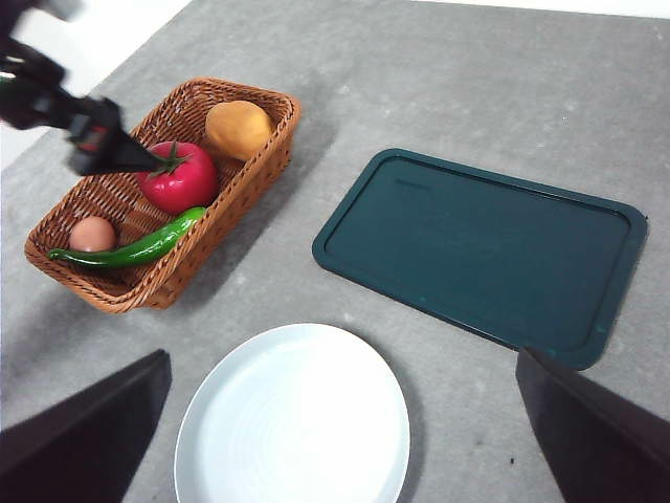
Question: How far would I have to move to get from the egg at column 91, row 235 to the plate at column 296, row 419 in a straight line?
Answer: ~299 millimeters

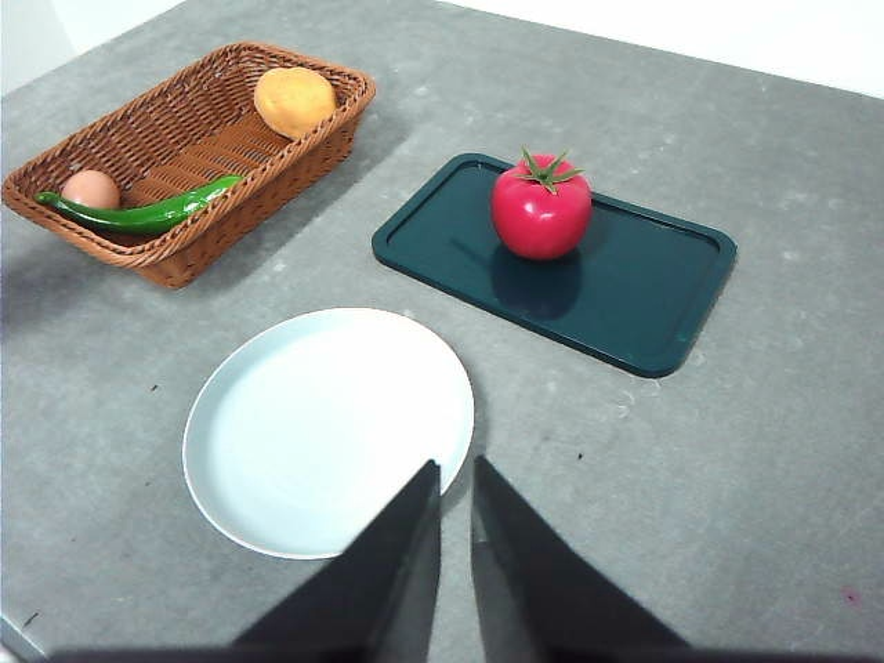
Question: How far would I have to move to get from the dark tray at column 630, row 296 to the basket at column 195, row 130 in a straight line?
Answer: ~453 millimeters

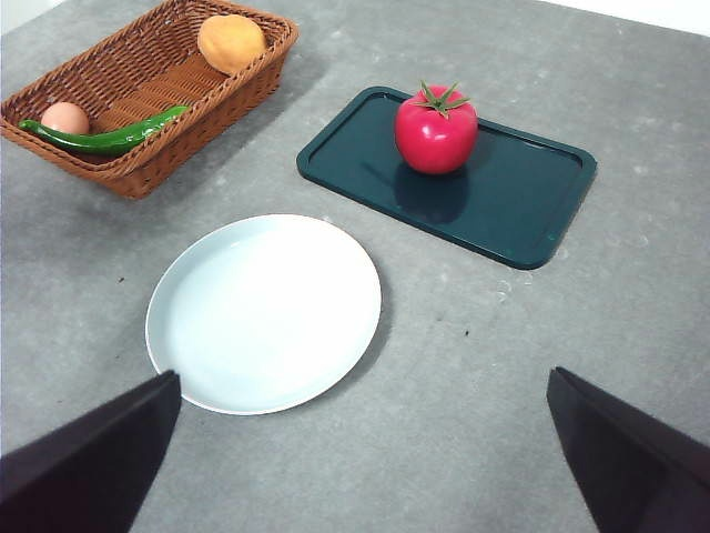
Question: How far would I have to move to get from the dark tray at column 508, row 204 to the tomato at column 437, row 121 in a straight line?
Answer: ~102 millimeters

